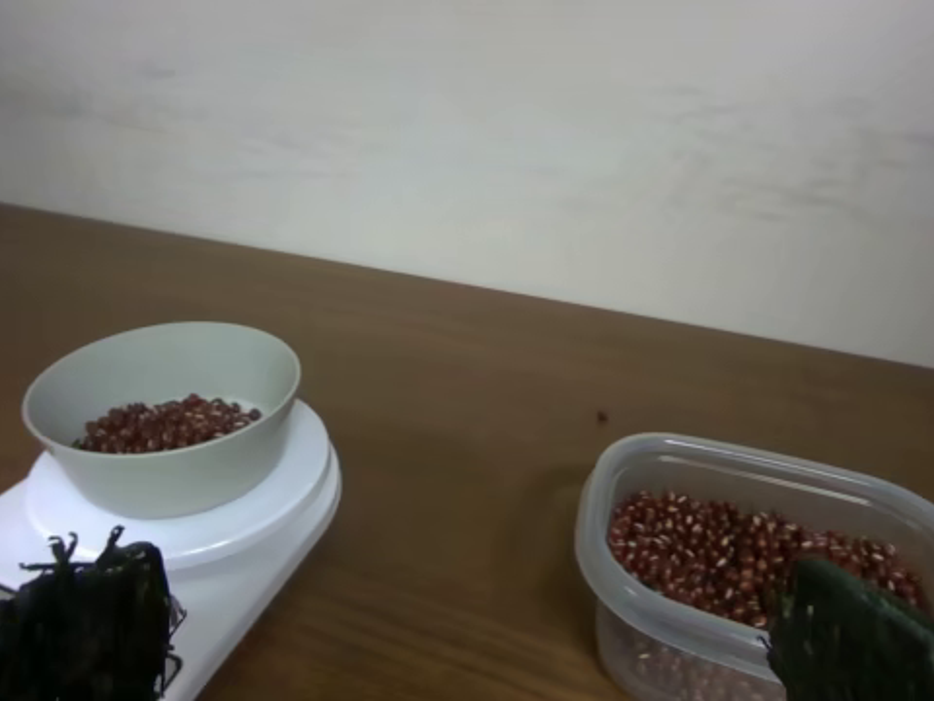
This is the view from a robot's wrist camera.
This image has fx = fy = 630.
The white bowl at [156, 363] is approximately 108 millimeters in width.
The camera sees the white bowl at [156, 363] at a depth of 345 millimeters.
